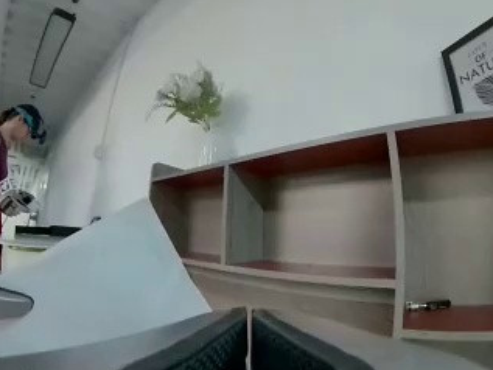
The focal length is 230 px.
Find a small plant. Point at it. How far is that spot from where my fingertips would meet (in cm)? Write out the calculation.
Where the fingertips would meet: at (231, 300), depth ≈ 10.7 cm
Small plant: at (193, 97), depth ≈ 66.2 cm
Forward = object depth - fingertip depth = 66.2 - 10.7 = 55.5 cm
Right of the fingertips ≈ -14.7 cm
Down from the fingertips ≈ -32.8 cm
Distance = √(forward² + right² + down²) = √(55.5² + (-14.7)² + (-32.8)²) = 66.1 cm
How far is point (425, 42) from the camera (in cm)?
41.8
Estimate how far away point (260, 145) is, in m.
0.67
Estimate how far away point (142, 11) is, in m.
1.49
